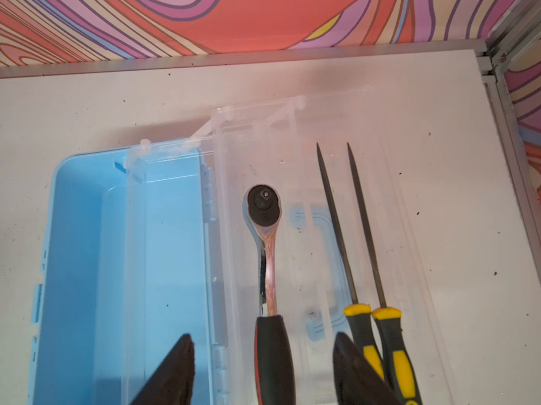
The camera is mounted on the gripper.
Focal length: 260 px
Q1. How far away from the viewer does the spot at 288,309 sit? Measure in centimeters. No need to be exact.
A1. 28cm from the camera.

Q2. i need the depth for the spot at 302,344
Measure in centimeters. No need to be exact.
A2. Roughly 27cm from the viewpoint.

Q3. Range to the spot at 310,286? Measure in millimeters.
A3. Depth: 283mm.

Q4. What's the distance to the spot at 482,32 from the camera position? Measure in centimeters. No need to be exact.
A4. Close to 38cm.

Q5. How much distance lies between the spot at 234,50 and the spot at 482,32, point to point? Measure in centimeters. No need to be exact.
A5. About 36cm apart.

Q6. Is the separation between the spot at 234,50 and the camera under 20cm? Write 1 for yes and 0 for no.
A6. 0

